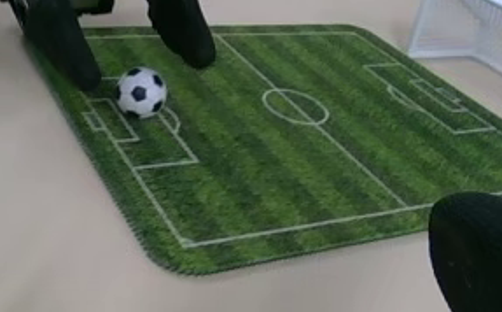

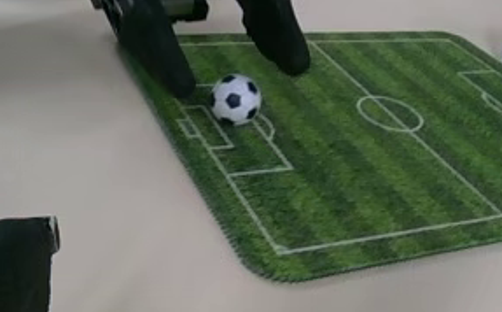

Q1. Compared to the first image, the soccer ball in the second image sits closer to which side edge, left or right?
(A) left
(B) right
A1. (B)

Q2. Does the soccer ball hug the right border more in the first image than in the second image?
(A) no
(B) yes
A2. (A)

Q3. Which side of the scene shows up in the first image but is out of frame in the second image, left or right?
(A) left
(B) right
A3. (B)

